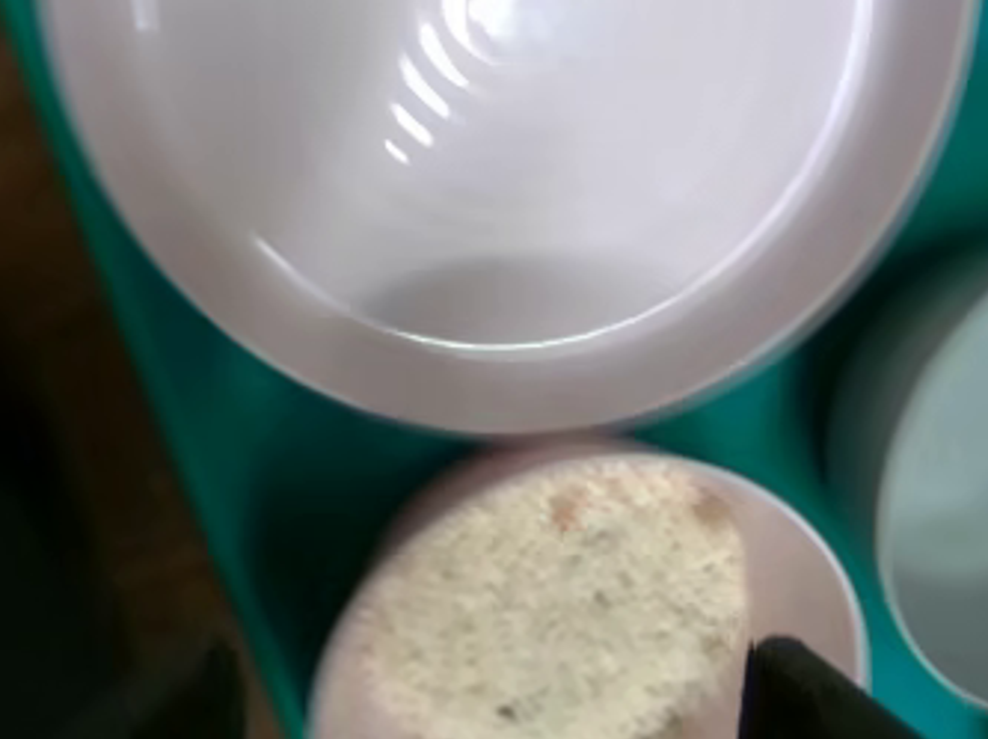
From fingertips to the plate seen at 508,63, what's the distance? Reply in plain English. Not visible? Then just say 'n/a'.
approx 5.7 inches

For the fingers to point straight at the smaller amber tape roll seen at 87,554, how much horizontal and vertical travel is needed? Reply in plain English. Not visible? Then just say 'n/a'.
n/a

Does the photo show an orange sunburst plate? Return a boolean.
false

